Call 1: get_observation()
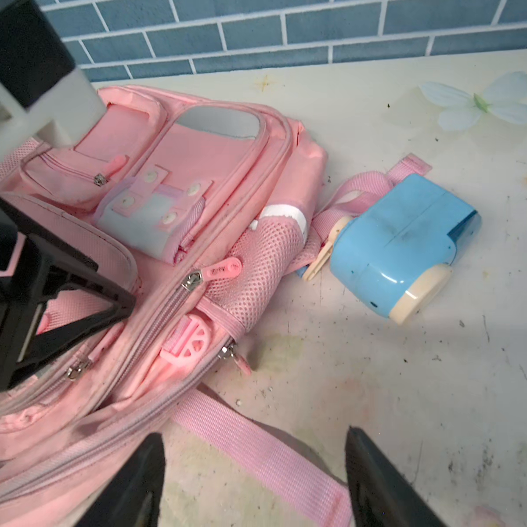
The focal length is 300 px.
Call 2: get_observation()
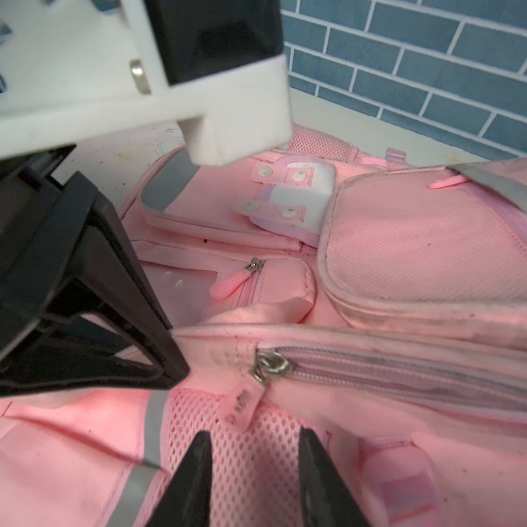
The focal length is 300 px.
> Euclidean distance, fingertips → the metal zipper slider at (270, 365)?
33 millimeters
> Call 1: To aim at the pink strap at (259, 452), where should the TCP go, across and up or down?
right: 8 millimeters, then down: 105 millimeters
